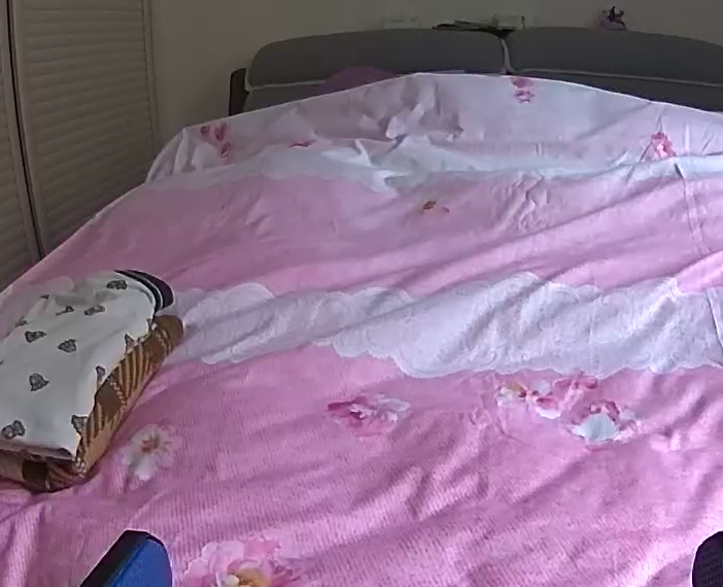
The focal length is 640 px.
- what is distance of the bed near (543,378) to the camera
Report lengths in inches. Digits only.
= 21.6
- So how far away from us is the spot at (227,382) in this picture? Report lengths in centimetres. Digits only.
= 55.6
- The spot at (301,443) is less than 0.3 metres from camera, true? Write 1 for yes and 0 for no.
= 0
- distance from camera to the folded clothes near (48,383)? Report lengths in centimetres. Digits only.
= 49.0
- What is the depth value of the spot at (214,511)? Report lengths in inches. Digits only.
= 16.1
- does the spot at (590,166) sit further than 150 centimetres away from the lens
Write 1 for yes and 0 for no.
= 0
